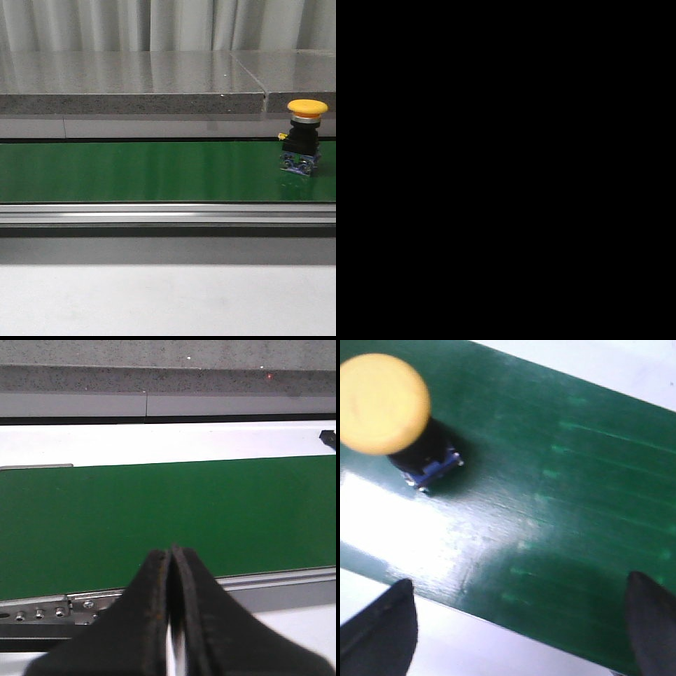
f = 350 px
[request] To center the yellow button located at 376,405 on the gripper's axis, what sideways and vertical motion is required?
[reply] 5.1 centimeters to the left, 6.0 centimeters up
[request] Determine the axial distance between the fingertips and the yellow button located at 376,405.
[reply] 3.2 centimeters
